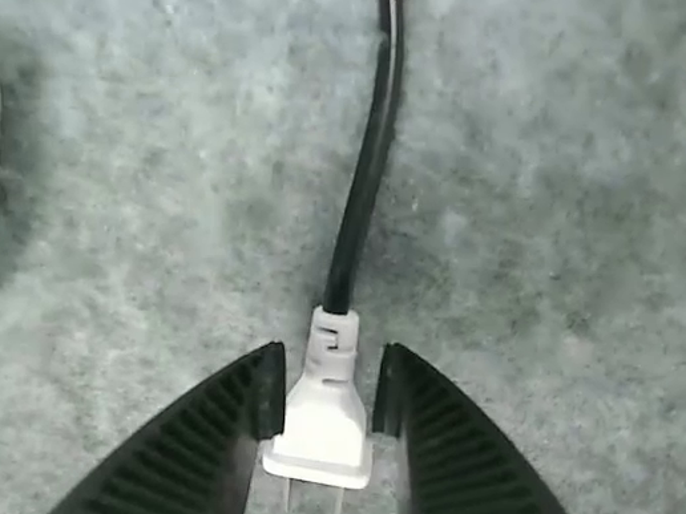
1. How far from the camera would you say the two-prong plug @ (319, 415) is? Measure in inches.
5 in
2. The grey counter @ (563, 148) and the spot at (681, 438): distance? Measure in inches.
3 in
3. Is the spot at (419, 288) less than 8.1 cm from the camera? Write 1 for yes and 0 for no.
0
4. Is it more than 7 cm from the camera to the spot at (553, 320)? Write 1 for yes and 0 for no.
1
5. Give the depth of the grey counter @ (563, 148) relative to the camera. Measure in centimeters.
13 cm
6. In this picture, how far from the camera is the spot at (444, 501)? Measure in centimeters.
9 cm
